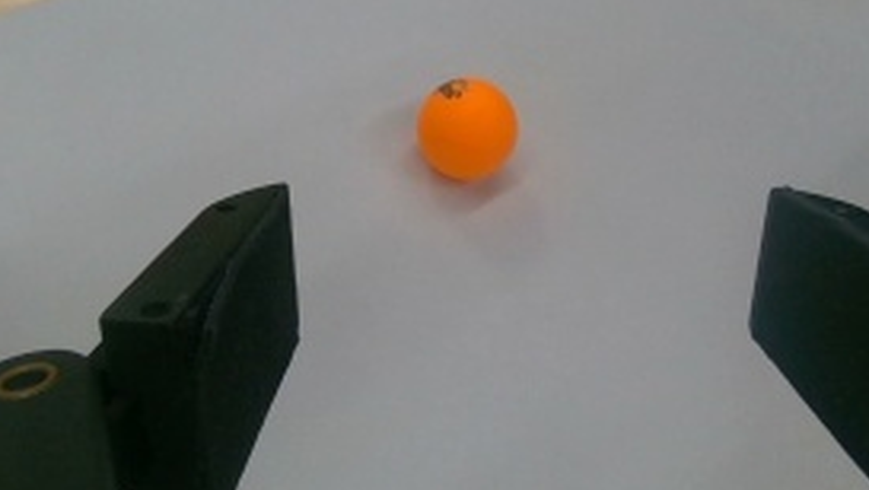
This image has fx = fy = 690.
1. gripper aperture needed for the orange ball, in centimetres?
3.8 cm
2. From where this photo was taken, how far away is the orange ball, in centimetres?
26.2 cm
